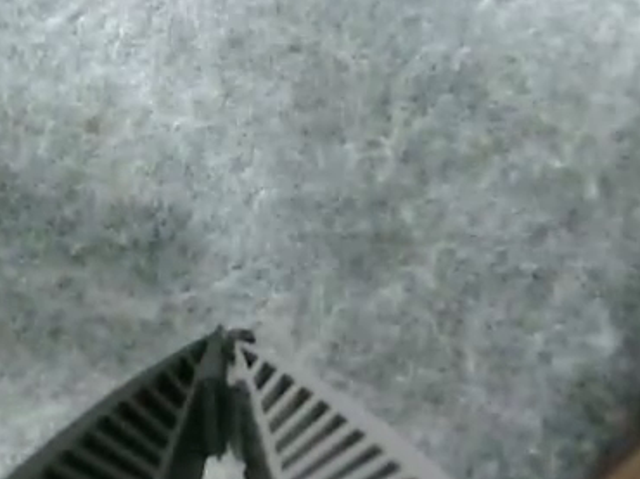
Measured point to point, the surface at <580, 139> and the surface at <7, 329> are 119 mm apart.
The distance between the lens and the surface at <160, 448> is 103 mm.
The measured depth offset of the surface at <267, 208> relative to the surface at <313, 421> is 49 mm.
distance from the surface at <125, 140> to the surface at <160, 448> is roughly 72 mm
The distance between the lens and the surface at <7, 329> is 150 mm.
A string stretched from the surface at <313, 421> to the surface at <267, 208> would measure 59 mm.
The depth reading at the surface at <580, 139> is 159 mm.
